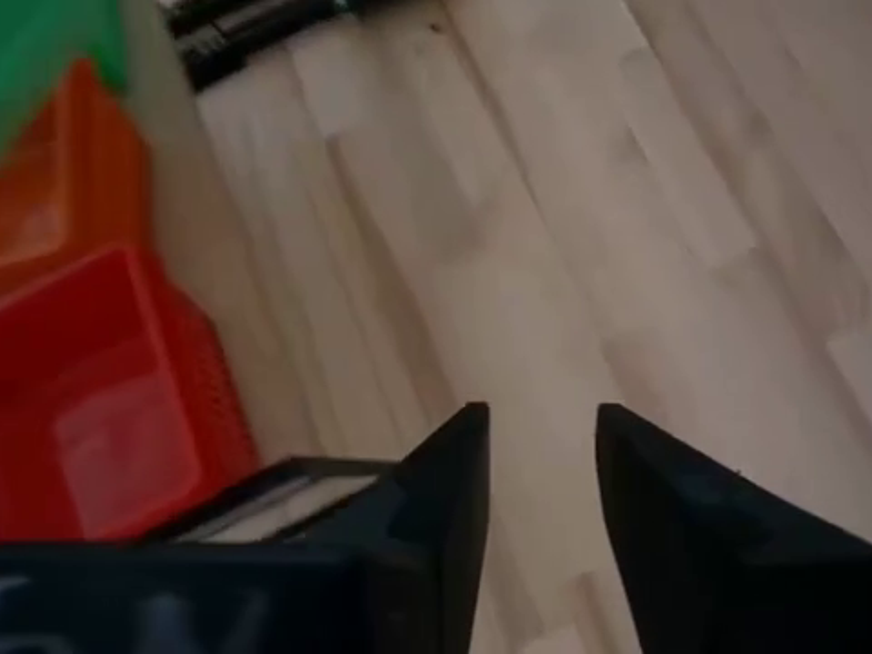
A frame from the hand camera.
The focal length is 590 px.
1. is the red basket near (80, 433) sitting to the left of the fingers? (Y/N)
Y
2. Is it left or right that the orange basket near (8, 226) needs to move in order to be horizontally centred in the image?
right
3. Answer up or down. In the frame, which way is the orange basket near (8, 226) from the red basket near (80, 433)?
up
